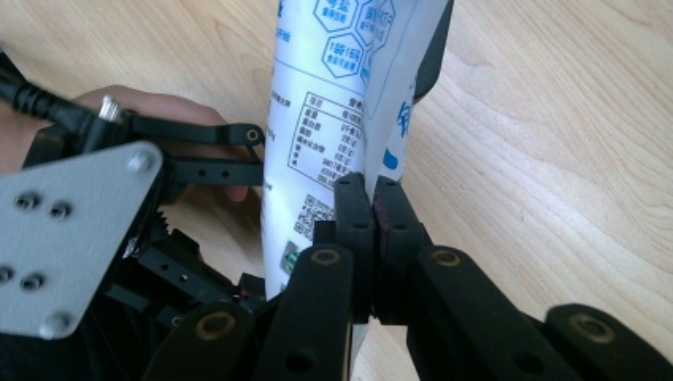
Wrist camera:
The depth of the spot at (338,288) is 65 millimetres.
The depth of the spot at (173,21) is 252 millimetres.
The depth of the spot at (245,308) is 61 millimetres.
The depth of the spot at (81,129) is 106 millimetres.
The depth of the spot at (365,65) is 115 millimetres.
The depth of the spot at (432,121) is 240 millimetres.
